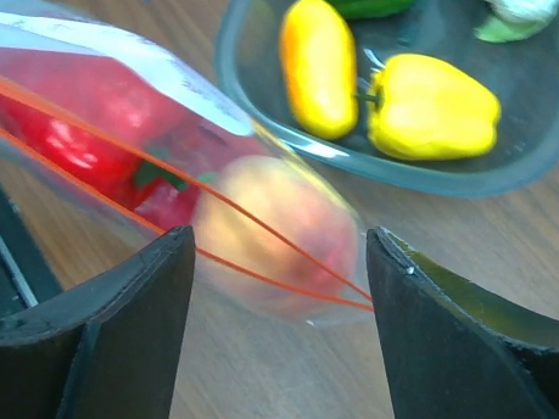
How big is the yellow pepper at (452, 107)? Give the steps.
Actual size: about 9.3 cm
Edges: (368, 107), (499, 107)
Apparent size = 499 - 368 = 131 px
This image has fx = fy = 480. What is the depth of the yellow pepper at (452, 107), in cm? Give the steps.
Depth = focal length * actual size / apparent size = 480 * 9.3 / 131 = 34.1 cm
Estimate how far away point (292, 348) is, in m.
0.36
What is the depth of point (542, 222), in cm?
35.6
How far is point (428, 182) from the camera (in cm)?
30.1
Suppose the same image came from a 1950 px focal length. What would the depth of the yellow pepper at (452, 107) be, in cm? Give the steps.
Depth = focal length * actual size / apparent size = 1950 * 9.3 / 131 = 138.4 cm
